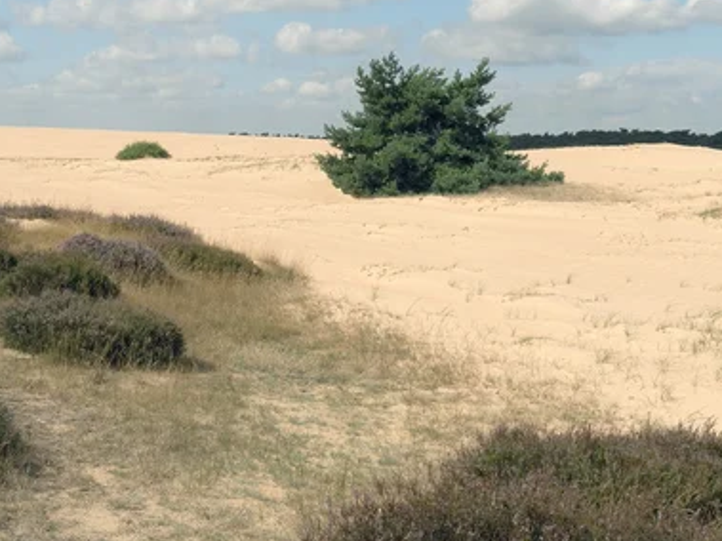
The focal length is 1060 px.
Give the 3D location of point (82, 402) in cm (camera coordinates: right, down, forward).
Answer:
(-189, 90, 713)

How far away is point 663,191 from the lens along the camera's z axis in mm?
28144

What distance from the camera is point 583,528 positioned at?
3.93 m

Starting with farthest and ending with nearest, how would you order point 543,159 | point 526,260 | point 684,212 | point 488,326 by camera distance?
point 543,159
point 684,212
point 526,260
point 488,326

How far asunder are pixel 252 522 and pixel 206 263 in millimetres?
8637

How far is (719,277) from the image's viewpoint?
1532 cm

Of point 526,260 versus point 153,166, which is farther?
point 153,166

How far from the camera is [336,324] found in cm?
1092

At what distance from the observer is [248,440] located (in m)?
6.63

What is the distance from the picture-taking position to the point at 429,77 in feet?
83.4

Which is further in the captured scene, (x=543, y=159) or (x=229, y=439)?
(x=543, y=159)

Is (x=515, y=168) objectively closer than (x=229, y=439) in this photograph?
No

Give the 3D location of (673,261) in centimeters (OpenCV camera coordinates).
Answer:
(475, -13, 1652)

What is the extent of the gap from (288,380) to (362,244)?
976 centimetres

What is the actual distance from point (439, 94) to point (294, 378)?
17.3 metres

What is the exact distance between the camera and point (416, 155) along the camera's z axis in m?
24.1

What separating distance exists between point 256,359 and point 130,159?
30198mm

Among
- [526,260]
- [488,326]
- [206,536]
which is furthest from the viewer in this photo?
[526,260]

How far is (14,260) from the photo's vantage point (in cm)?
1144

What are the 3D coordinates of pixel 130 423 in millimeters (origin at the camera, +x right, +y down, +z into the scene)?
(-1469, 978, 6707)

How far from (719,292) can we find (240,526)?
34.2ft

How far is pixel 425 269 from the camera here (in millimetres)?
15467

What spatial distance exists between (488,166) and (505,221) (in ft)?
14.7
